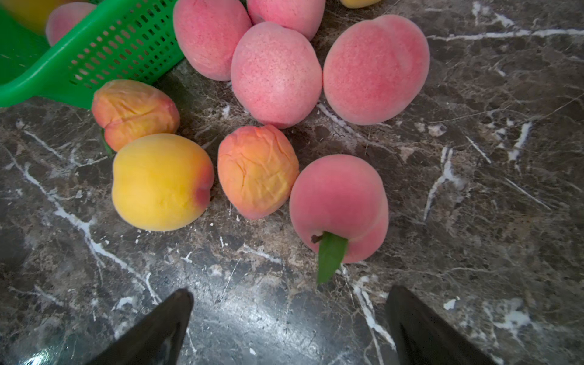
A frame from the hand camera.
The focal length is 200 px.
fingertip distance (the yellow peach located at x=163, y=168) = 133 mm
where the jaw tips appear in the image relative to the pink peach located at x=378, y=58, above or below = below
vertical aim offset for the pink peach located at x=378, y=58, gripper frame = up 95 mm
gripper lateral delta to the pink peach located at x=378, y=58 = right 60 mm
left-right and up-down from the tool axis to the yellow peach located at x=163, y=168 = left 101 mm / up 25 mm
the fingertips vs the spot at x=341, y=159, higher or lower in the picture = lower
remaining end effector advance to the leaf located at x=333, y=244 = 42 mm
